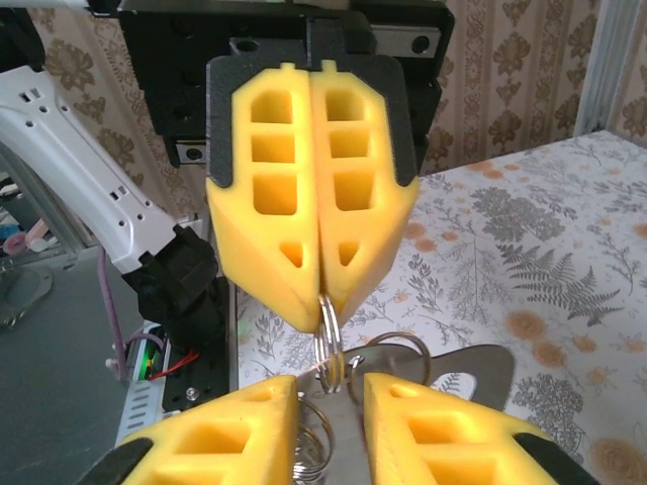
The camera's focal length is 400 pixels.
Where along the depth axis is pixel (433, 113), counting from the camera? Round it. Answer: It's 15 centimetres away.
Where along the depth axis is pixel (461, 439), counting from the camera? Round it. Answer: It's 7 centimetres away.
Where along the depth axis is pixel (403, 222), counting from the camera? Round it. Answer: It's 10 centimetres away.
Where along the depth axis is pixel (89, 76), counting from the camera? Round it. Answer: It's 59 centimetres away.
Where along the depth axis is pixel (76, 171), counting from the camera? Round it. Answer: It's 35 centimetres away.
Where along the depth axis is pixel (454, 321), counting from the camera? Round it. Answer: It's 45 centimetres away.
